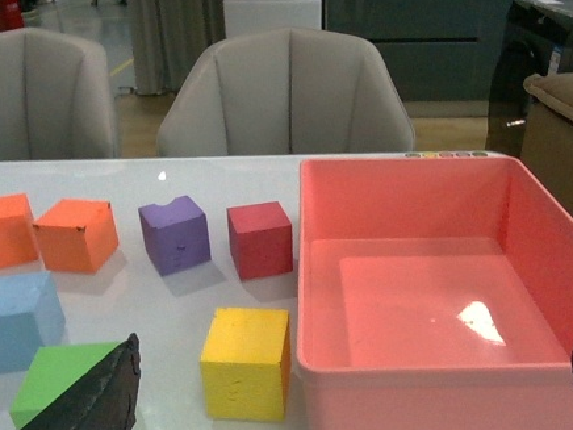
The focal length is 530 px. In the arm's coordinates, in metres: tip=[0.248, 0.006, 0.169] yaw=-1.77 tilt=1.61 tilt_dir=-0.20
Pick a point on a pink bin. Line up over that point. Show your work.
Pink bin: pixel (450, 422)
Where the gripper would land: below the picture
Gap right in the picture ≈ 0.086 m
Gap up in the picture ≈ 0.163 m
Picture right, in the arm's axes = (cos(yaw), sin(yaw)) = (cos(-1.77), sin(-1.77)) = (-0.198, -0.980)
Picture up, in the arm's axes = (-sin(yaw), cos(yaw)) = (0.980, -0.198)
Move = gap right × picture right + gap up × picture up = 0.086 × (-0.198, -0.980) + 0.163 × (0.980, -0.198) = (0.143, -0.117) m
New position = tip + move = (0.248, 0.006) + (0.143, -0.117) = (0.391, -0.111) m
Distance to move = √(0.143² + (-0.117)²) = 0.185 m
Lined up to begin with (within 0.02 m)? 0.185 ≥ 0.02, so no
